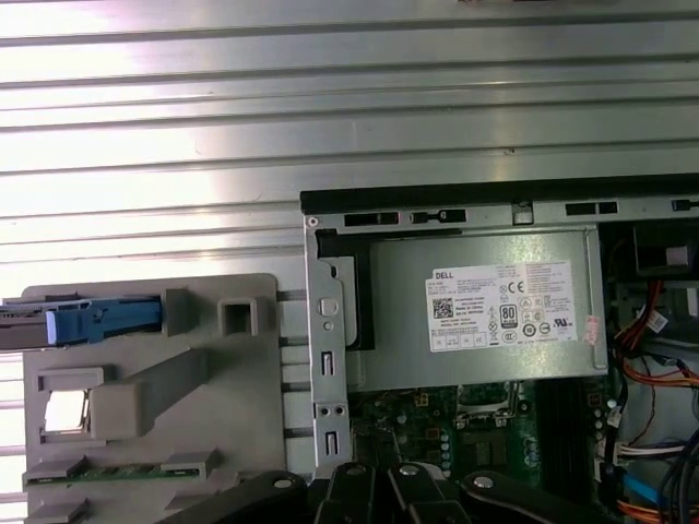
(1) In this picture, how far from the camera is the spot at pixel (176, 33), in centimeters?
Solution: 38.0 cm
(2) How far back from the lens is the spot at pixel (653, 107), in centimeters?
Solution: 38.8 cm
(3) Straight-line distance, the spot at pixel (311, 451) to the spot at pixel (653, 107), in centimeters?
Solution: 43.4 cm
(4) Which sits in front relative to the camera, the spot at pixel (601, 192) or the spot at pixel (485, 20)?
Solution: The spot at pixel (601, 192)
